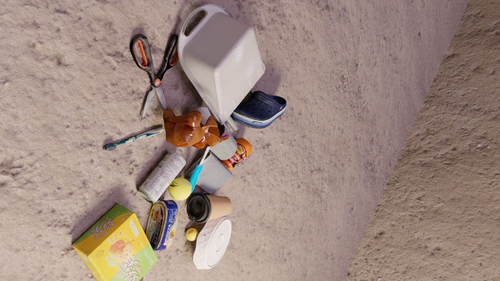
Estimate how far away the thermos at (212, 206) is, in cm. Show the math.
Edges: (186, 207), (232, 207)
Real size across the line of sight ≈ 14.0 cm
Size in the image = 232 - 186 = 46 px
Focal length ≈ 430 px
Depth = focal length × real size / size in the image = 430 × 14.0 / 46 = 130.9 cm
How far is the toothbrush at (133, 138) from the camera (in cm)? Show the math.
Edges: (103, 149), (163, 129)
Real size across the line of sight ≈ 15.8 cm
Size in the image = √((163 - 103)² + (149 - 129)²) = 63 px
Depth = focal length × real size / size in the image = 430 × 15.8 / 63 = 107.8 cm
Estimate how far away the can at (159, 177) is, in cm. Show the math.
Edges: (180, 154), (144, 199)
Real size across the line of sight ≈ 15.3 cm
Size in the image = √((180 - 144)² + (199 - 154)²) = 58 px
Depth = focal length × real size / size in the image = 430 × 15.3 / 58 = 113.4 cm
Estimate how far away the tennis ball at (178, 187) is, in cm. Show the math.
Edges: (167, 189), (192, 189)
Real size across the line of sight ≈ 6.8 cm
Size in the image = 192 - 167 = 25 px
Depth = focal length × real size / size in the image = 430 × 6.8 / 25 = 117.0 cm
